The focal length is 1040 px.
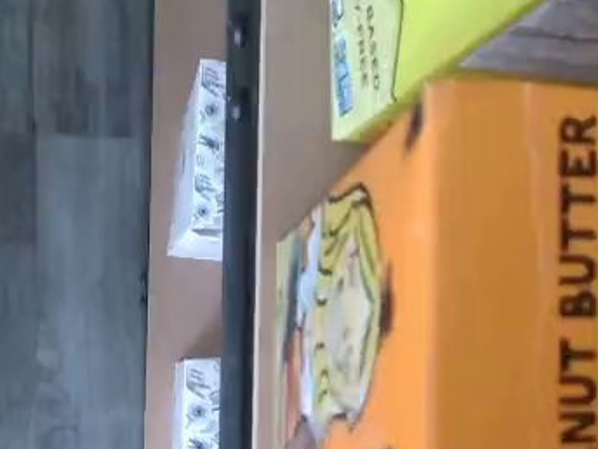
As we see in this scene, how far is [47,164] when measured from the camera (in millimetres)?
973

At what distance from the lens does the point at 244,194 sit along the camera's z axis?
289 mm

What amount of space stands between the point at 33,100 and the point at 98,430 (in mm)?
307

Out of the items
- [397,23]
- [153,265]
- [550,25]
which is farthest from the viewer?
[153,265]

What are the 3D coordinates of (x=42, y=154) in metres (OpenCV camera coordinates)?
(-0.234, -0.063, 0.973)

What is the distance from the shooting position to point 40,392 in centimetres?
93.9

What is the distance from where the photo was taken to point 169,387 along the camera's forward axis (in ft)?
2.915

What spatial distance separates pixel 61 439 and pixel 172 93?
12.74 inches

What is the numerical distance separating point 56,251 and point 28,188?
0.202 feet

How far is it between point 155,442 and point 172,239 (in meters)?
0.175

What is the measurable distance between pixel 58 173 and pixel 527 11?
844 mm

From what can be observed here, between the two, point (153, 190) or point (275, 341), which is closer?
point (275, 341)

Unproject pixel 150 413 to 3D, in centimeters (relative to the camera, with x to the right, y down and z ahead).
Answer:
(-12.8, 16.1, 88.9)

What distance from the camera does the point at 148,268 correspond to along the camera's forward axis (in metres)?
0.976

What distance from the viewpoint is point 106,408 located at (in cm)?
94.9

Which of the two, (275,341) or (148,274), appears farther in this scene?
(148,274)

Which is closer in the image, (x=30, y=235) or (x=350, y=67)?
(x=350, y=67)

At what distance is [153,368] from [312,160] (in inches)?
25.76

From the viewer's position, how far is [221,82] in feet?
2.443

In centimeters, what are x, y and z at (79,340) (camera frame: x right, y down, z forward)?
(-20.0, 10.5, 95.3)

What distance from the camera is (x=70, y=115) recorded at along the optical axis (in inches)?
38.74

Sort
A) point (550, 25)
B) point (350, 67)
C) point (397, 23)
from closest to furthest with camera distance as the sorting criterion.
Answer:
point (550, 25) → point (397, 23) → point (350, 67)

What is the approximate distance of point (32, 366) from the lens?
94.1 cm
